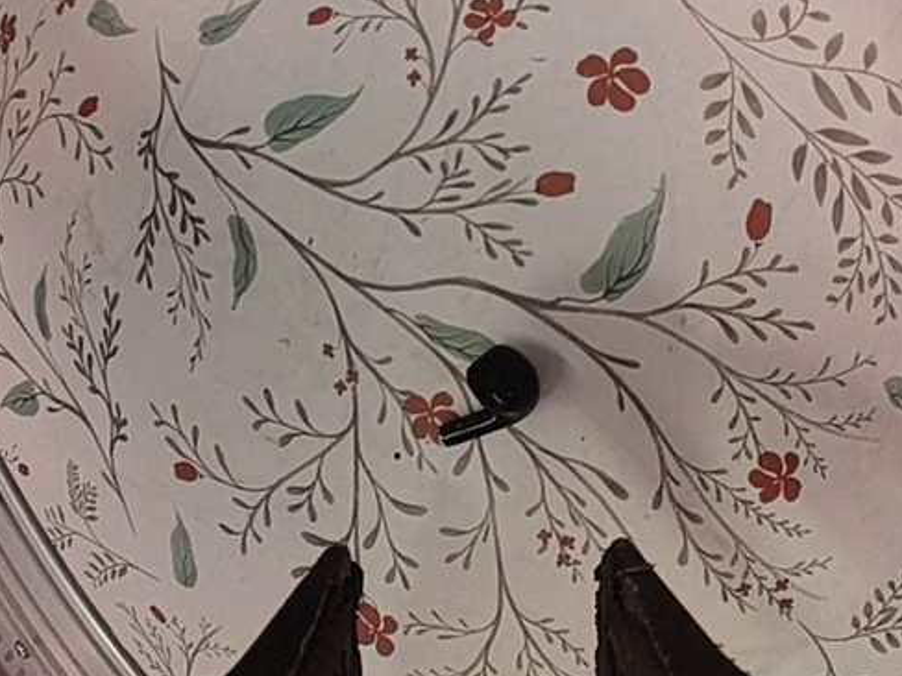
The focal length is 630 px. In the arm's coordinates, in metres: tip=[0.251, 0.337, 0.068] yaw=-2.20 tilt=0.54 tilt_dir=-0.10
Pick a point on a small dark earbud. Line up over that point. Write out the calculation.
Small dark earbud: at (505, 381)
Spot straight below the gripper: (545, 460)
Gap right in the image ≈ -0.007 m
Gap up in the image ≈ 0.023 m
Image right, in the arm's axes = (cos(yaw), sin(yaw)) = (cos(-2.20), sin(-2.20)) = (-0.589, -0.808)
Image up, in the arm's axes = (-sin(yaw), cos(yaw)) = (0.808, -0.589)
Move = gap right × image right + gap up × image up = -0.007 × (-0.589, -0.808) + 0.023 × (0.808, -0.589) = (0.023, -0.008) m
Target = tip + move = (0.251, 0.337) + (0.023, -0.008) = (0.274, 0.329) m
Length of the move = √(0.023² + (-0.008)²) = 0.024 m
Lined up before the move (within 0.02 m)? 0.024 ≥ 0.02, so no
